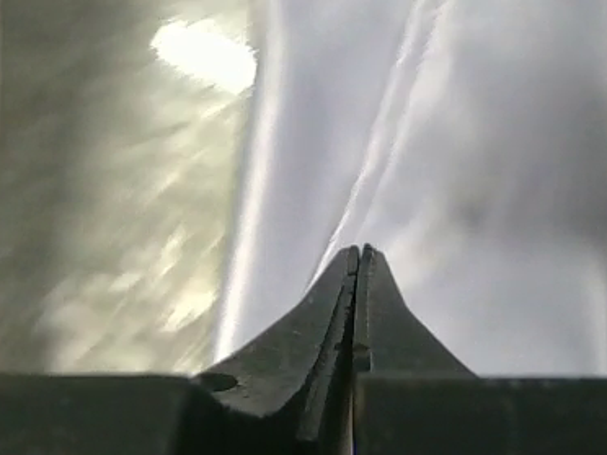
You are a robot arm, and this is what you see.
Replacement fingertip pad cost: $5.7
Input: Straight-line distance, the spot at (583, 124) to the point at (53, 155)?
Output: 15.1 cm or so.
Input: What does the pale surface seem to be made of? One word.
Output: Fabric
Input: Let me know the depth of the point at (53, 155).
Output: I'd estimate 19.8 cm.
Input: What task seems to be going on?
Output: The gripper seems to be handling or moving over a pale, smooth sheet-like surface, though the exact task is unclear.
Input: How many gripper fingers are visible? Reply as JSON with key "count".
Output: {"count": 2}
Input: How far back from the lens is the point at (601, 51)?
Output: Looks like 14.7 cm.
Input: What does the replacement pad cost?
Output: The replacement fingertip pad costs $5.7.
